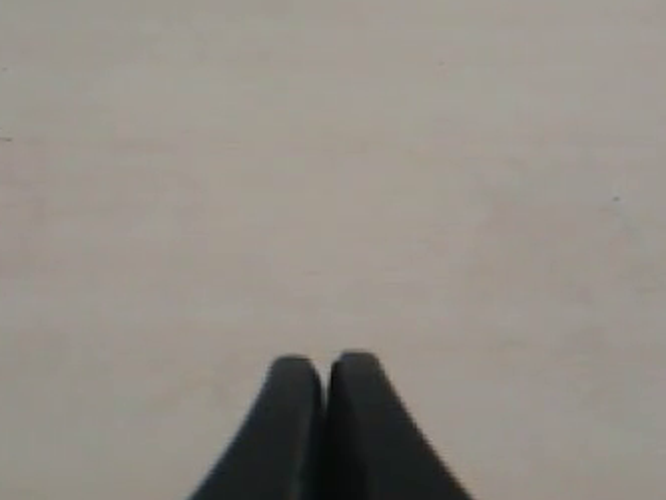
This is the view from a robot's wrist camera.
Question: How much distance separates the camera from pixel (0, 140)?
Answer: Roughly 46.3 cm from the viewpoint.

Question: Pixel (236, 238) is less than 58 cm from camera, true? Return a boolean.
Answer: true

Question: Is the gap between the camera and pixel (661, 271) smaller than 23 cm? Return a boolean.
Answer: false

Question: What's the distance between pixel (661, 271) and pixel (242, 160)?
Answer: approx 19.3 cm

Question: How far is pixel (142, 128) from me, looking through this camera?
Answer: Roughly 47.7 cm.

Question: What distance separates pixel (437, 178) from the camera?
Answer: About 46.0 cm from the camera.

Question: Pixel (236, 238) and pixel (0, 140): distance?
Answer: 13.2 cm

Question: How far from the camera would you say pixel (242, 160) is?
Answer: That's 46.2 cm.

